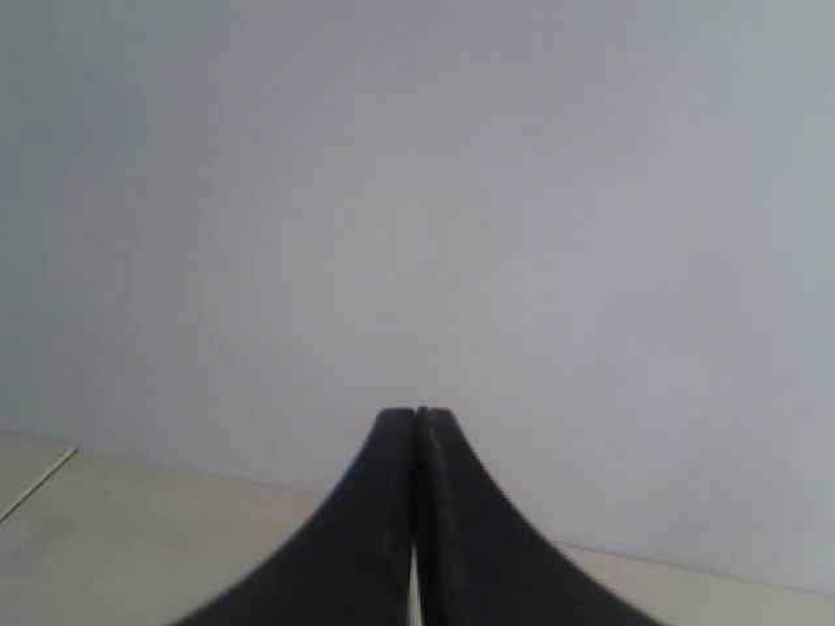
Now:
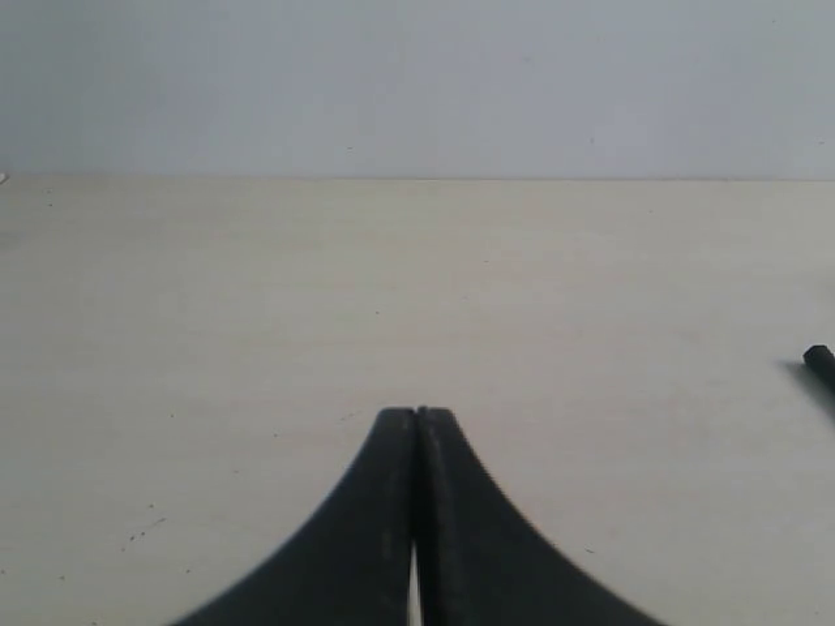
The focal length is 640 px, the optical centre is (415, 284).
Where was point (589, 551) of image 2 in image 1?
out of view
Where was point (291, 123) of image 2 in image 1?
[332, 454]
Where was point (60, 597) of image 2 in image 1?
out of view
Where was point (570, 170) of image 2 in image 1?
[560, 535]
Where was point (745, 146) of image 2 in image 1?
[713, 546]
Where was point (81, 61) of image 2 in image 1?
[181, 383]
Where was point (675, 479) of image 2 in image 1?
out of view
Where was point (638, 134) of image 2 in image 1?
[621, 518]
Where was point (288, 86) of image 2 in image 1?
[337, 427]
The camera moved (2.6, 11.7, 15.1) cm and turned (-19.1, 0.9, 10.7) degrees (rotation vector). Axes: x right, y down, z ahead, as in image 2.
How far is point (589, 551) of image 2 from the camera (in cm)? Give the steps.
Same point in image 1: out of view, so can't triangulate
Depth ≈ 30.6 cm
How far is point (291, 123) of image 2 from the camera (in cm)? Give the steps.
Same point in image 1: (332, 454)
Lens distortion: small
Without the rotation = (332, 454) rotated by (19.1, -0.9, -10.7) degrees = (337, 251)
Disparity in y = 251 − 123 = 128 px
Pixels from centre = 251 − 284 = -33 px
Depth = (focal length × move down − pixels from centre × move ahead) ÷ disparity = (640 × 11.7 − (-33) × 15.1) ÷ 128 = (7488 − (-498.3)) ÷ 128 = 7986.3 ÷ 128 = 62.4 cm
